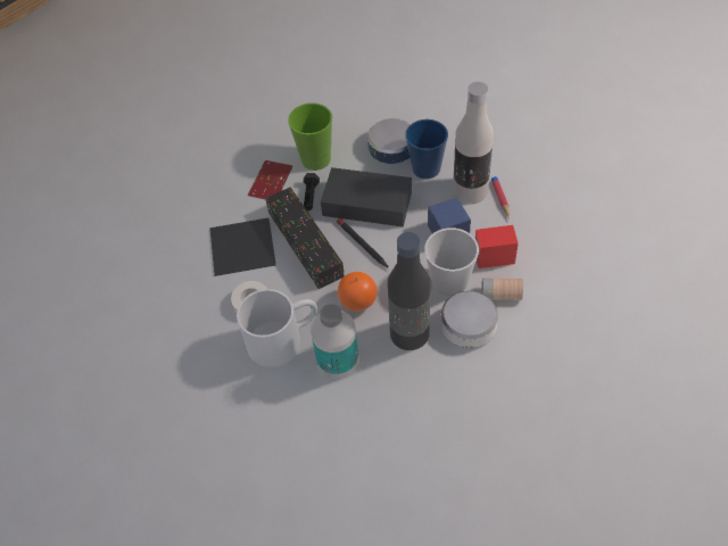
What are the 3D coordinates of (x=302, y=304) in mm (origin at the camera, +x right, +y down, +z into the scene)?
(-91, 46, 1241)

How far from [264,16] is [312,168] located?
1.459 ft

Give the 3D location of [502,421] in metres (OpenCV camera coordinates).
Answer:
(0.195, 0.210, 1.199)

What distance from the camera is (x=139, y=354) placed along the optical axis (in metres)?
1.29

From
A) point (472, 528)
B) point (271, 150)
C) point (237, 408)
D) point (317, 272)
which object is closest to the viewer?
point (472, 528)

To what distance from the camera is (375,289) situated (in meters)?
1.29

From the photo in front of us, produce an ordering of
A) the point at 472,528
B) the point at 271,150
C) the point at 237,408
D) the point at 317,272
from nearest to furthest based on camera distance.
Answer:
the point at 472,528
the point at 237,408
the point at 317,272
the point at 271,150

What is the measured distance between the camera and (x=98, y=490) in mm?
1171

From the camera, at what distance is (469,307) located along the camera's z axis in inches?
50.02

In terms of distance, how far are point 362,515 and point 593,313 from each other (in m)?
0.47

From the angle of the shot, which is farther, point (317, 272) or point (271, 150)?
point (271, 150)

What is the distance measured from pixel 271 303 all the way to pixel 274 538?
34.1 cm

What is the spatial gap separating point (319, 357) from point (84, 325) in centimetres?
39.0

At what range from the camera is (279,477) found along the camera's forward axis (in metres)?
1.17

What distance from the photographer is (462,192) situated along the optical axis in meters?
1.41

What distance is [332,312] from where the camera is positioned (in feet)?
3.82

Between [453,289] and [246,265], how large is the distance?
33.8cm

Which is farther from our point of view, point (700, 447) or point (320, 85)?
point (320, 85)

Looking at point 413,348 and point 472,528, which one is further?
point 413,348

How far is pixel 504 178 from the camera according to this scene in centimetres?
146.1

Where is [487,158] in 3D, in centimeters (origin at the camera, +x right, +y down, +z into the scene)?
(19.6, -18.2, 135.1)

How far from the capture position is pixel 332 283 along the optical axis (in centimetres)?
135.1

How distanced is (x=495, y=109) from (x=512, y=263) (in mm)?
350
